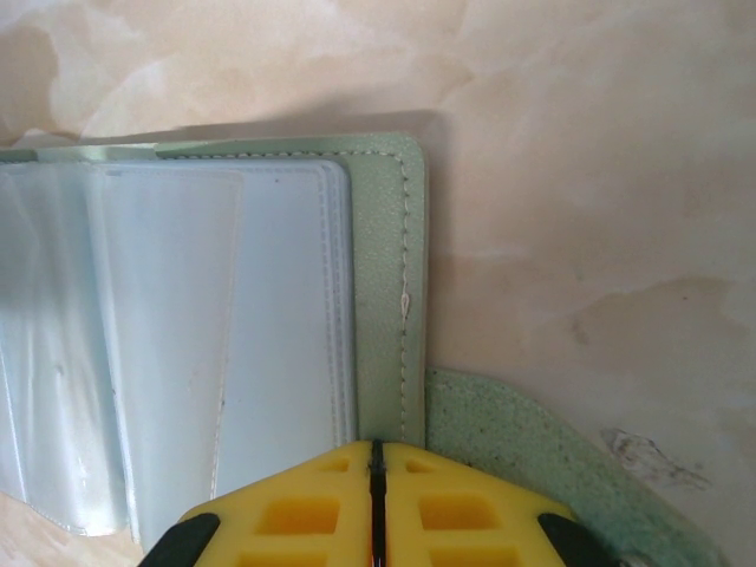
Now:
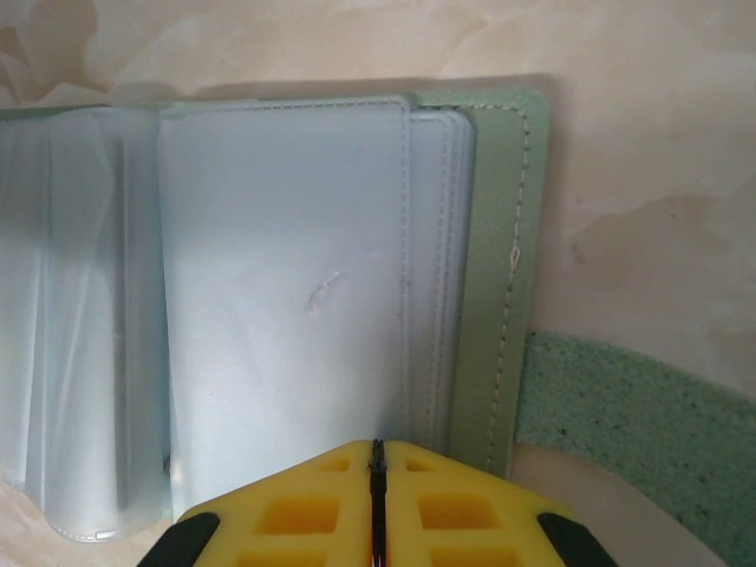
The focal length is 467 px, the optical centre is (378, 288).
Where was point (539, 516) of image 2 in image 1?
on the gripper
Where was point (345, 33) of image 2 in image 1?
[318, 83]
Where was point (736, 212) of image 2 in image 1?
[755, 296]
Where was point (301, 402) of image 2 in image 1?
hidden
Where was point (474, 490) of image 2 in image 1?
on the gripper
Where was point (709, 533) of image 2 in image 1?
out of view
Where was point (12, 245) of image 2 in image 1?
out of view
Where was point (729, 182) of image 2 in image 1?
[748, 264]
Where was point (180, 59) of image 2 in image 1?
[147, 107]
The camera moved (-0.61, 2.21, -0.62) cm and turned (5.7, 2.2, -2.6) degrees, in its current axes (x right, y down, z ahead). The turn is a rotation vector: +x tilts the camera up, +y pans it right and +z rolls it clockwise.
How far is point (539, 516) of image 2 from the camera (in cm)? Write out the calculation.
Same point in image 1: it moves with the camera, so can't triangulate
Estimated depth: about 6.2 cm
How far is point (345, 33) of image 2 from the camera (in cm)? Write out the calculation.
Same point in image 1: (318, 83)
Lens distortion: small
With the camera's turn undone = (318, 83) rotated by (-5.7, -2.2, 2.6) degrees = (310, 133)
Disparity in y = 133 - 33 = 100 px
Pixels from centre = 133 - 288 = -155 px
Depth = (focal length * move down - pixels from centre * move ahead) / disparity = (467 * 2.21 - (-155) * (-0.62)) / 100 = (1032.07 - 96.1) / 100 = 935.97 / 100 = 9.4 cm
